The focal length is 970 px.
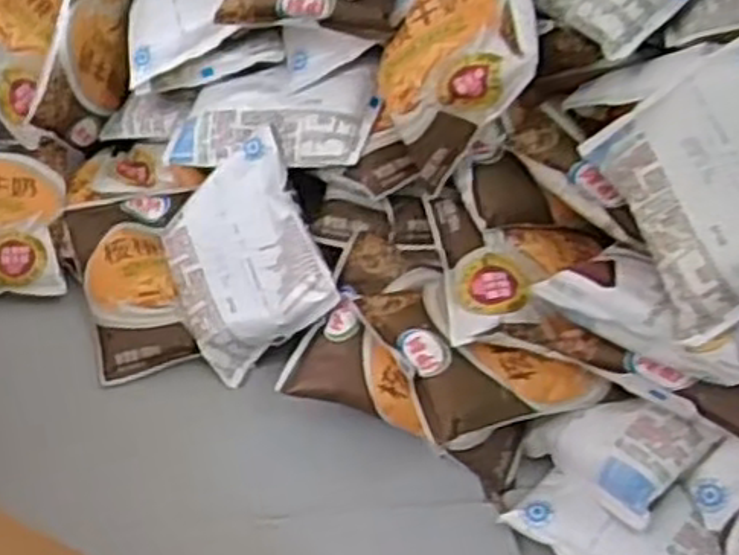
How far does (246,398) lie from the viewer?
499 millimetres

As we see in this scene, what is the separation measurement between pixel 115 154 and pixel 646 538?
39.8 centimetres

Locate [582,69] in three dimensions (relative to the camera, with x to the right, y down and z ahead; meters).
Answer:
(0.108, -0.106, 0.528)

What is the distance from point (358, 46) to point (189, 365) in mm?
199

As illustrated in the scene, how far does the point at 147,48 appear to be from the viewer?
1.906 feet

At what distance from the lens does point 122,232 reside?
557 mm

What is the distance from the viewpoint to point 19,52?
0.597 meters

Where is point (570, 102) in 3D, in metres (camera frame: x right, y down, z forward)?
(0.099, -0.086, 0.512)

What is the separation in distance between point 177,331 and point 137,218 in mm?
88

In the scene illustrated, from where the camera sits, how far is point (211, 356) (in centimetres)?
52.1

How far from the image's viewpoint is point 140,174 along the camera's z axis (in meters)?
0.610

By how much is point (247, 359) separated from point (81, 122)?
201 mm

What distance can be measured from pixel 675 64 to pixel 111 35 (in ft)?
1.108

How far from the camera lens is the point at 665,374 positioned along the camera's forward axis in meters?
0.443

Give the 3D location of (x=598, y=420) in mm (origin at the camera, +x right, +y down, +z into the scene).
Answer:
(109, 70, 475)

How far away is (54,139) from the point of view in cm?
59.5

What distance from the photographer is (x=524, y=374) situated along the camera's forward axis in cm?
46.6
